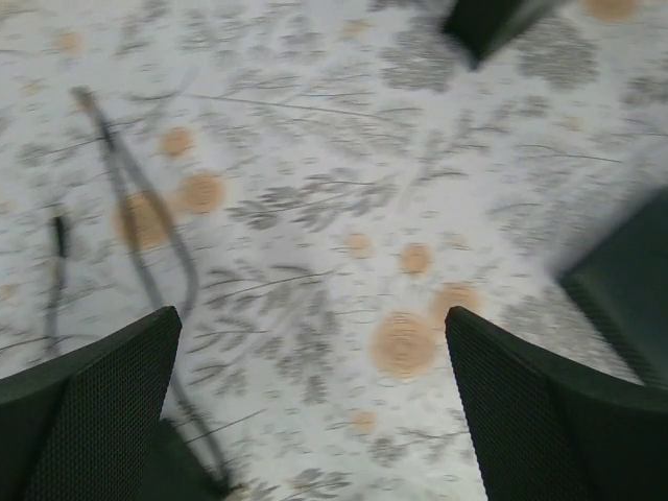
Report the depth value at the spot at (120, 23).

I'd say 0.305 metres.

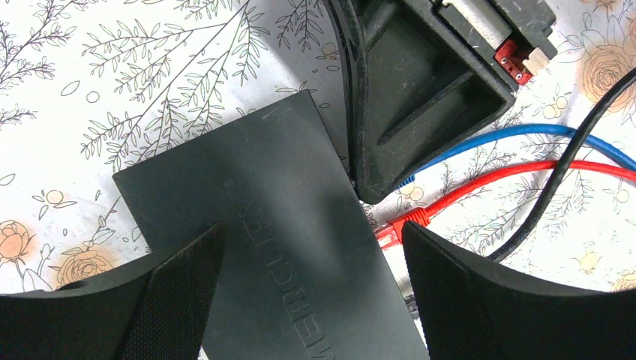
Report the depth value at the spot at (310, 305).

I'd say 0.159 metres.

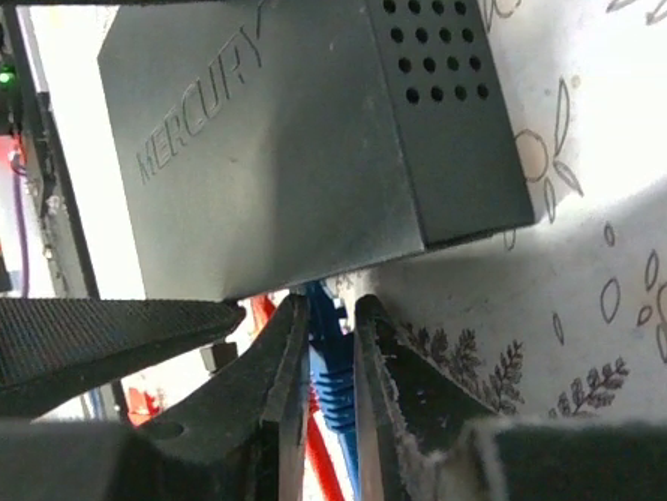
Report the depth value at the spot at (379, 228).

I'd say 0.105 metres.

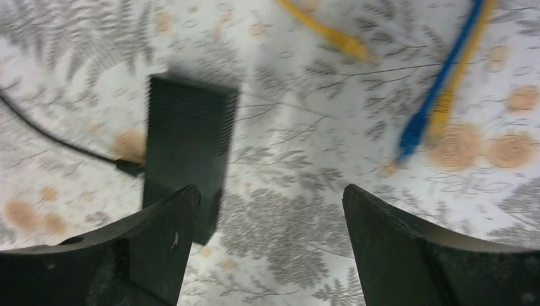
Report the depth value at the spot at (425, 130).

I'd say 0.207 metres.

